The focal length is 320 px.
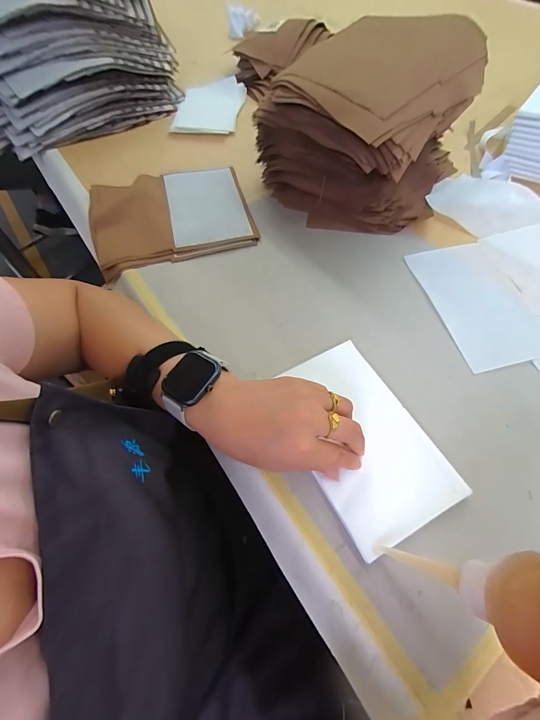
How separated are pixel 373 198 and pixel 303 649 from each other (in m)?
0.58

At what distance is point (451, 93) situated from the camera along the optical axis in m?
0.38

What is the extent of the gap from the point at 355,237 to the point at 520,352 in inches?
9.88

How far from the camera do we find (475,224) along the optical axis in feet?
1.45

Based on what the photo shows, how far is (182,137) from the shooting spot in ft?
1.97

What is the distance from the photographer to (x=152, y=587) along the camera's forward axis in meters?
0.21

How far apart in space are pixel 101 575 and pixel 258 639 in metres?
0.30

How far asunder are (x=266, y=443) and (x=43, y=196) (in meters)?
1.56

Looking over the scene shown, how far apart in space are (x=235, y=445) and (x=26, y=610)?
5.79 inches

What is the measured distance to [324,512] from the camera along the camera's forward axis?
0.28 meters

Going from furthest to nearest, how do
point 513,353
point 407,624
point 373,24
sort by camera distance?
point 373,24 > point 513,353 > point 407,624

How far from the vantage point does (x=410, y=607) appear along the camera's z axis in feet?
0.81

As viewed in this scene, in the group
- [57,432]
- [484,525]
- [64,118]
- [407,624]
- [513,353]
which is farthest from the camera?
[64,118]

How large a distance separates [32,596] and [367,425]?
10.57 inches

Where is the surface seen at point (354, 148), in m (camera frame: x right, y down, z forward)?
(0.097, -0.243, 0.363)

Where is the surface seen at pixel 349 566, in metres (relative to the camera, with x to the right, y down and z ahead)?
(0.065, 0.170, 0.261)

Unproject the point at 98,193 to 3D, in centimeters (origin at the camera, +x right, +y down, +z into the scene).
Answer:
(-26.6, -25.8, 49.2)

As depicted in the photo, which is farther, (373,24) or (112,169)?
(112,169)

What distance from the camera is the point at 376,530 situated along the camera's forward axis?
0.882 ft

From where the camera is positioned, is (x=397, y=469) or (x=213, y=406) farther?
(x=397, y=469)

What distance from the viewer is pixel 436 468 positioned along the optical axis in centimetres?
28.7

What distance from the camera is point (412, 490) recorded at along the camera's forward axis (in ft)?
0.92
